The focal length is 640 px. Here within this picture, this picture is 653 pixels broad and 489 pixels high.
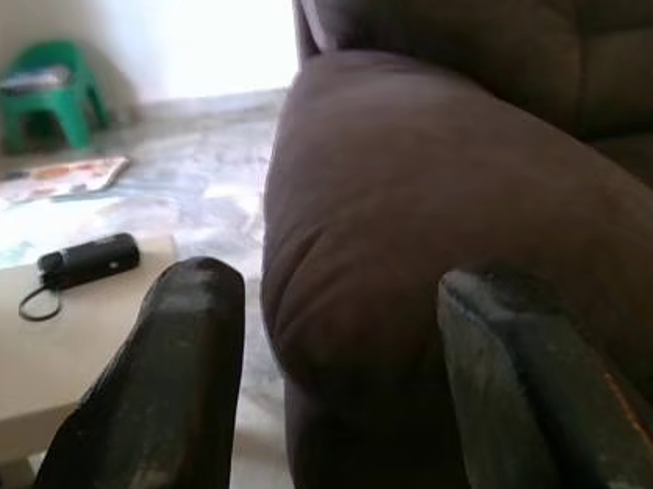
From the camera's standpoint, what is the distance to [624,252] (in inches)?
11.08

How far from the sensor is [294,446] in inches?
13.42

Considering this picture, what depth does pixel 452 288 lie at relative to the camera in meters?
0.10

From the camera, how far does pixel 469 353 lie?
0.09 metres

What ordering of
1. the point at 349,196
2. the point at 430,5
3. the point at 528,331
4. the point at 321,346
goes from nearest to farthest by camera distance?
the point at 528,331
the point at 321,346
the point at 349,196
the point at 430,5

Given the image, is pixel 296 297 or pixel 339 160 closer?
pixel 296 297

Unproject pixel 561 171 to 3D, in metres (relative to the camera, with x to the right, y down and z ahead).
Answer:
(0.121, -0.038, 0.332)

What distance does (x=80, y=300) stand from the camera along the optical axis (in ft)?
2.40

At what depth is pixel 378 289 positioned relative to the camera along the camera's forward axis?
0.883 ft

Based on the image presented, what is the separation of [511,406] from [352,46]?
787 mm

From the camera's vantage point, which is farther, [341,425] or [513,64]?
[513,64]

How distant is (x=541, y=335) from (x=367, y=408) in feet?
0.70

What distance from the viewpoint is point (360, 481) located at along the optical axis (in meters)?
0.32

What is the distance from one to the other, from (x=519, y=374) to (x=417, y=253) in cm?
20.7

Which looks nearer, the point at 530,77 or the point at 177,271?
the point at 177,271

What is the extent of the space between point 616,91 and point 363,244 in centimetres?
64.3

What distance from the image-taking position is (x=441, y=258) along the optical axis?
27.1cm

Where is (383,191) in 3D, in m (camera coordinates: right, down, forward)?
(0.028, -0.027, 0.315)

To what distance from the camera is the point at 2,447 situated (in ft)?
1.81

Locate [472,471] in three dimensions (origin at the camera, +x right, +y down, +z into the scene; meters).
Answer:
(0.021, 0.032, 0.092)

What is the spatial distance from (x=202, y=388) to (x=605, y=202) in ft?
0.94

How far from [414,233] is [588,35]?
24.94 inches

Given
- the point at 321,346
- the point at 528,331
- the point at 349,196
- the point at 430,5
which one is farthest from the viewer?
the point at 430,5
